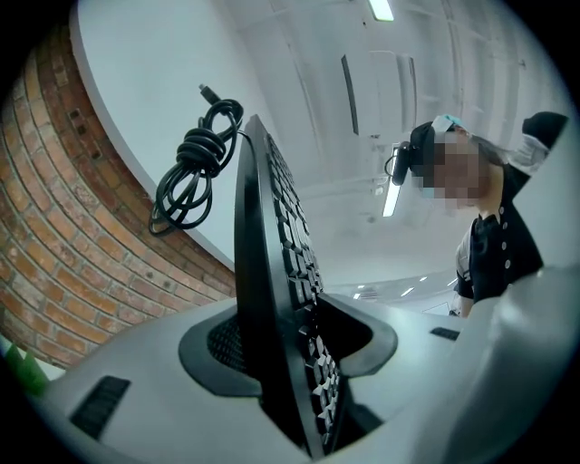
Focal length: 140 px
Q1. Measure how far pixel 207,296 and pixel 411,216 are from each other.
Options: 24.2 ft | 11.7 ft
A1. 11.7 ft

Q2. Need depth of pixel 411,216 from the camera.
Options: 3.8 ft | 7.6 ft
A2. 7.6 ft

Q3. Does pixel 305,202 lie farther from the camera than pixel 207,296?
Options: No | Yes
A3. Yes

Q4. Pixel 330,120 and pixel 188,262: which one is nearer to the camera?
Options: pixel 188,262 | pixel 330,120
A4. pixel 188,262

Q5. What's the distance between pixel 352,200 and pixel 188,262?
Options: 2.8 ft | 7.9 ft | 5.6 ft | 4.0 ft
A5. 7.9 ft

